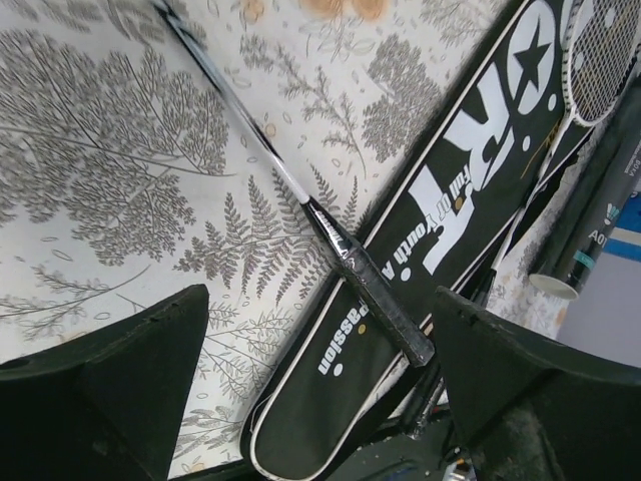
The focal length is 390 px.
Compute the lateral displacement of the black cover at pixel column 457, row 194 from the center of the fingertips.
Roughly 12.6cm right.
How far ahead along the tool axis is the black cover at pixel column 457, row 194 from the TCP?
Close to 18.8cm.
